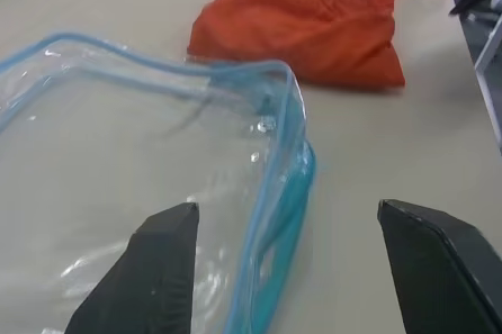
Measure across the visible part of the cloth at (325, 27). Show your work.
Physical size ~ 16.5 cm
Edges: (207, 5), (391, 40)
Size in the image = sqrt((391 - 207)**2 + (40 - 5)**2) = 187 px
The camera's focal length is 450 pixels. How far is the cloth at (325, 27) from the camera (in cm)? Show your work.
Depth = focal length * physical size / size in the image = 450 * 16.5 / 187 = 39.7 cm
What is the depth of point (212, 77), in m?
0.35
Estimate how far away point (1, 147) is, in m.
0.27
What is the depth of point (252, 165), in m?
0.28
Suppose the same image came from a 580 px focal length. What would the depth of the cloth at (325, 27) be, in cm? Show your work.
Depth = focal length * physical size / size in the image = 580 * 16.5 / 187 = 51.2 cm
